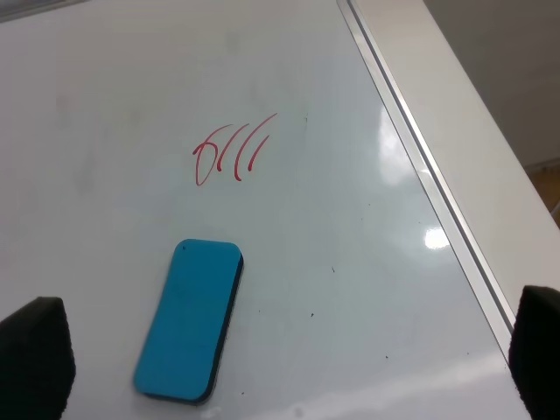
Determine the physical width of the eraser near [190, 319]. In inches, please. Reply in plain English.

In reality, the eraser near [190, 319] is 2.1 in wide.

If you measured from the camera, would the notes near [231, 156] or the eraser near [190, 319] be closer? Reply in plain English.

Of the notes near [231, 156] and the eraser near [190, 319], the camera is closer to the eraser.

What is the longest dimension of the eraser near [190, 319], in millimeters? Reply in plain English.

Based on the photo, the length of the eraser near [190, 319] is estimated at 121 mm.

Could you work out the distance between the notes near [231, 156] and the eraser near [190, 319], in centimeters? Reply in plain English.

The estimated distance from the eraser near [190, 319] to the notes near [231, 156] is 16.5 cm.

